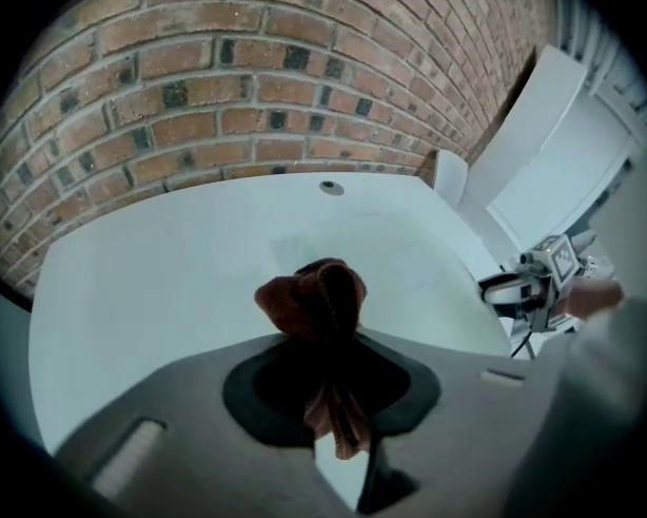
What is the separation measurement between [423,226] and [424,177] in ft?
1.68

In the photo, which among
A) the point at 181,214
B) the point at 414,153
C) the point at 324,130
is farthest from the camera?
the point at 414,153

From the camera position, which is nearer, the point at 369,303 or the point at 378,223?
the point at 369,303

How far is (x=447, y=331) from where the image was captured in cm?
21.0

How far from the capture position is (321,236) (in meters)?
0.26

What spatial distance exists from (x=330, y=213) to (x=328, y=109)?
0.23 m

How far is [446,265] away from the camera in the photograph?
30.6cm

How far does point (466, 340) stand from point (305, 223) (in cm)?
35.2

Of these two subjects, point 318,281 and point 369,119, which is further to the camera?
point 369,119

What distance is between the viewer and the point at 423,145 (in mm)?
461

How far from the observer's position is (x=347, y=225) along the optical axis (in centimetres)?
28.8

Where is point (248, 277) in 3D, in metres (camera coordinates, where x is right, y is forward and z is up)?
(-0.097, 0.195, -0.025)

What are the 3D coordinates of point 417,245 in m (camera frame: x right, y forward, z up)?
(0.205, 0.315, 0.029)

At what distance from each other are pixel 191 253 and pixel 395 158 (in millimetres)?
626

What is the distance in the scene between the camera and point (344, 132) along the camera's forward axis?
12.51 inches

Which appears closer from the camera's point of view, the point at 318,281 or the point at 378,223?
the point at 318,281

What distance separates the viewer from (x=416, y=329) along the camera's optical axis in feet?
0.67

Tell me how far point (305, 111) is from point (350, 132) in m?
0.13

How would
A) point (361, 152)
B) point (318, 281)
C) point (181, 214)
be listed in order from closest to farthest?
point (318, 281) → point (181, 214) → point (361, 152)

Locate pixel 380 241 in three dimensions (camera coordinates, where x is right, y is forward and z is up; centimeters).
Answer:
(10.9, 28.9, 3.4)

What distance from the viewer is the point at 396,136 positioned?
387 millimetres

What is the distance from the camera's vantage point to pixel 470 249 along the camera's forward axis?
0.38 metres

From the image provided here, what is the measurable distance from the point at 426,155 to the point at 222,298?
81.3cm
